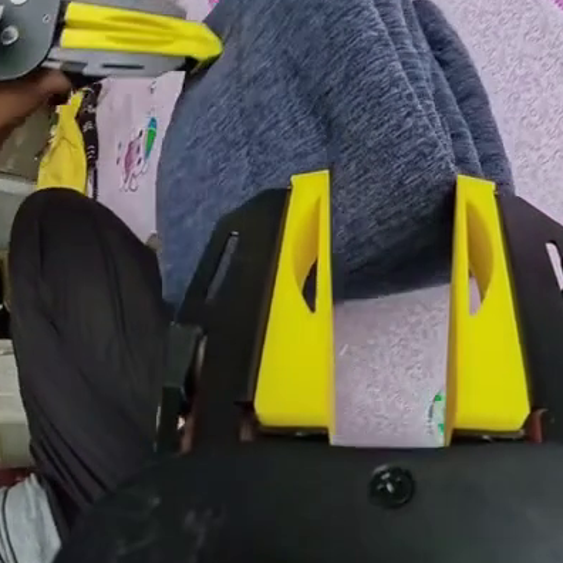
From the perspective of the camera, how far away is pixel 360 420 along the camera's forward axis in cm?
39.7

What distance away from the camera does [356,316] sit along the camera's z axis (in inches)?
15.64

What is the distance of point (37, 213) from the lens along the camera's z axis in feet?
1.826

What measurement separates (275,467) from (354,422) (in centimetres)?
37.1

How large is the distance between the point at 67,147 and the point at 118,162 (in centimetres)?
38.3

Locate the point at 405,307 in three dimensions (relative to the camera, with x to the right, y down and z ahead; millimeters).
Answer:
(112, 27, 357)

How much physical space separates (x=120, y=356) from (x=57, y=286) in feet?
0.420

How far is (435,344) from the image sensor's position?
33.5 centimetres

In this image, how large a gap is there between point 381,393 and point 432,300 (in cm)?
10.7

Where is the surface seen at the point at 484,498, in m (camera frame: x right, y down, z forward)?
(0.025, 0.032, 0.048)

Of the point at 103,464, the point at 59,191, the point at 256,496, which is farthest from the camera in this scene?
the point at 59,191

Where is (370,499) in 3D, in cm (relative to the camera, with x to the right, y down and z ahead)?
(1.0, 3.1, 5.2)

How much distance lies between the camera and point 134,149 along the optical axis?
82.5 centimetres

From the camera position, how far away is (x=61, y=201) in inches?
23.30

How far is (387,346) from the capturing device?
37.2 centimetres

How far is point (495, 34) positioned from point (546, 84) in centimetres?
7.6

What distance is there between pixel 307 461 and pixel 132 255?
564 mm

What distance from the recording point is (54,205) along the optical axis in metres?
0.578

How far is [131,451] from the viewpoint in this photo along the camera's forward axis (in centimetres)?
52.0

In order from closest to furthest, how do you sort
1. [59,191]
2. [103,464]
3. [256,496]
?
[256,496] → [103,464] → [59,191]

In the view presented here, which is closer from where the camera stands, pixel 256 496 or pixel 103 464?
pixel 256 496
